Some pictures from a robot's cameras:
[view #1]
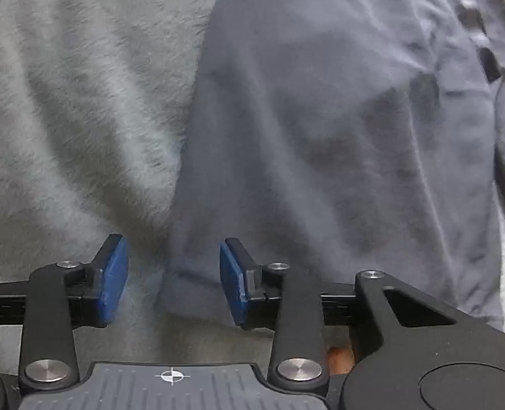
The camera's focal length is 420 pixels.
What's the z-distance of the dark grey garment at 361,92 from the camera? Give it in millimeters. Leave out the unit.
235
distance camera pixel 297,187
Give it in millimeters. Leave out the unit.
199
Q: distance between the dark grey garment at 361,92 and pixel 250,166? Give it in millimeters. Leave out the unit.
92
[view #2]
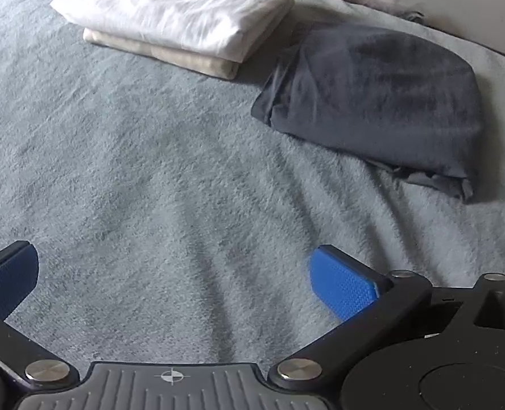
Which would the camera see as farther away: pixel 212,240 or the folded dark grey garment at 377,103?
folded dark grey garment at 377,103
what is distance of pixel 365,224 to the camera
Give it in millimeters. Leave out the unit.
373
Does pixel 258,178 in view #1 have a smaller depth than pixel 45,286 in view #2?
yep
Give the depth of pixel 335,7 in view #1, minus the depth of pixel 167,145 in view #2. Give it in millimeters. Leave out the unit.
-172
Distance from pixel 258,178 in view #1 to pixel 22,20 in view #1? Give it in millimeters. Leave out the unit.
124
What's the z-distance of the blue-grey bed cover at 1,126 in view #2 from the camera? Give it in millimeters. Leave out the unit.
431
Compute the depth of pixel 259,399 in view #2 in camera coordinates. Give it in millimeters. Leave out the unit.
61
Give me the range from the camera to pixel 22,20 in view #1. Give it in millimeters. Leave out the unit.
148
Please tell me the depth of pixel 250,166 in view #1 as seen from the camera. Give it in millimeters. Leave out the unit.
188
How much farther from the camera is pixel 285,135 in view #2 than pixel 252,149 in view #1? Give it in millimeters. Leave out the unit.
243
